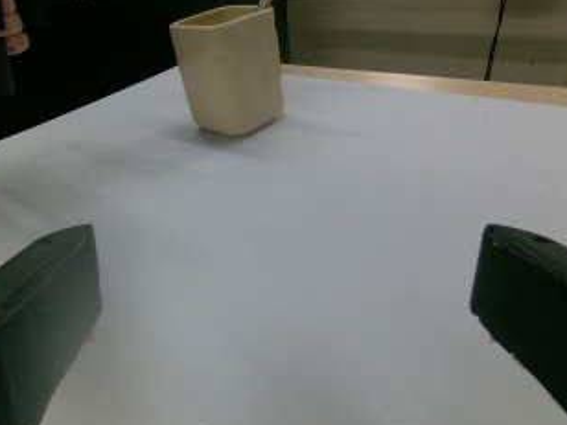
Input: Depth check: which is nearer the camera, the cup at (231, 70) or the spot at (288, 72)?
Output: The cup at (231, 70) is closest.
Input: How far is the spot at (100, 129) from the cup at (231, 70)?
Output: My estimate is 22.0 centimetres.
Input: I want to know how far the spot at (166, 218) is from the camera.
Output: Roughly 30.6 centimetres.
Input: What depth would a depth sensor at the camera report for the spot at (536, 398)?
Output: Its depth is about 16.9 centimetres.
Input: From where the camera sits, does the spot at (100, 129) lie nearer than the spot at (332, 343)?
Output: No
Input: what is distance of the spot at (300, 247) to the camera
Output: Its depth is about 26.1 centimetres.
Input: Distance of the spot at (83, 258) from the lens?
Output: It's roughly 8.1 centimetres from the lens.
Input: How far would I have to move to get from the spot at (536, 398) to the spot at (300, 247) in a straight line?
Output: ~13.9 centimetres
